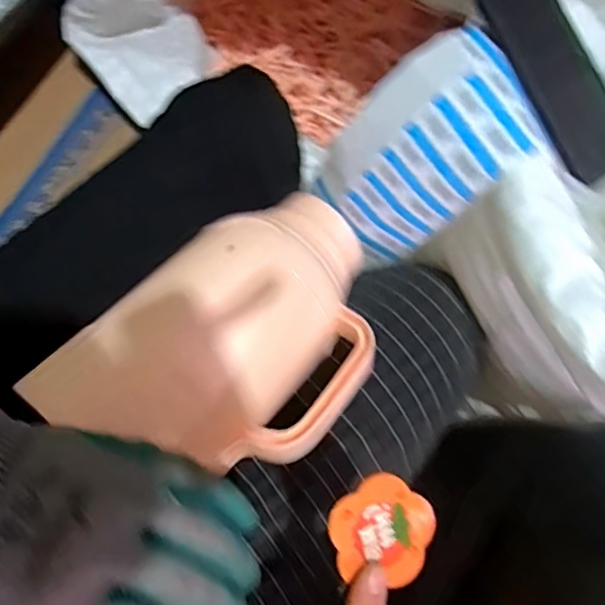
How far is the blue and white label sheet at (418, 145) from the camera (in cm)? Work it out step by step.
Edge pixels: (312, 192), (507, 59)
Real span ~ 18.8 cm
Span in the image = sqrt((507 - 312)**2 + (192 - 59)**2) = 236 px
Focal length ~ 560 px
Depth = focal length * real span / span in the image = 560 * 18.8 / 236 = 44.6 cm
